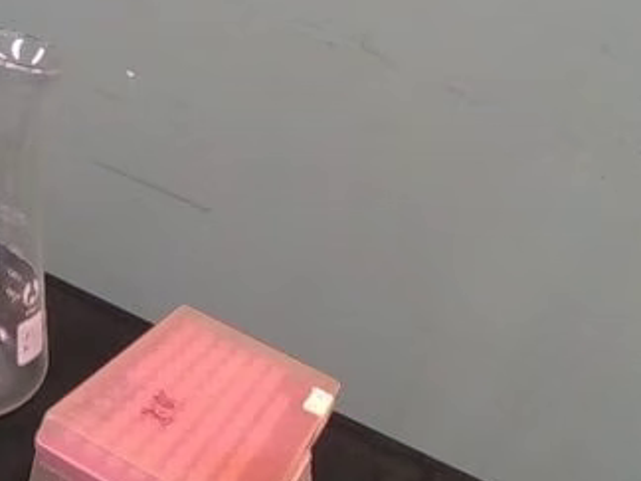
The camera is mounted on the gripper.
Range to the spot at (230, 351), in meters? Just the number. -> 0.335
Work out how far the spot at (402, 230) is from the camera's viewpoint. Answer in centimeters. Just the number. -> 65.8
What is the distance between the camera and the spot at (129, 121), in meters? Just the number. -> 0.688
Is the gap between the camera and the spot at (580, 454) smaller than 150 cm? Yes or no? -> yes
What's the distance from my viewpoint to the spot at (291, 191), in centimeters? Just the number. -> 67.1
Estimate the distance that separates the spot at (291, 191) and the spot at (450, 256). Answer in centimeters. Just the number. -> 14.2
